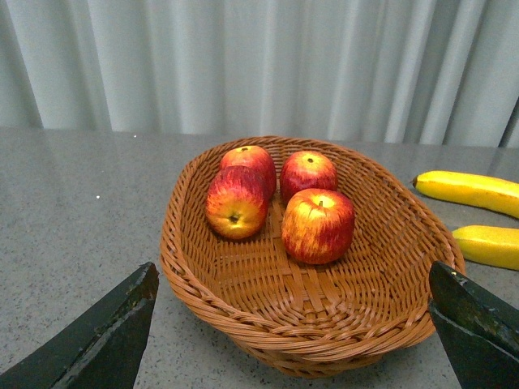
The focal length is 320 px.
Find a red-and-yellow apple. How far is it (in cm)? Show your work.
Pixel: (318, 226)
Edges: (318, 189), (318, 263)
Apparent size = 263 - 189 = 74 px
Physical size ≈ 7.0 cm
Depth = focal length · physical size / apparent size = 320 · 7.0 / 74 = 30.3 cm
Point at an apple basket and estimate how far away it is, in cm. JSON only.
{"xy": [321, 320], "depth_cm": 25.4}
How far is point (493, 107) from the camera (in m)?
0.64
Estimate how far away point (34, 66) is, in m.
0.61
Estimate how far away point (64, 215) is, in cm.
39.6
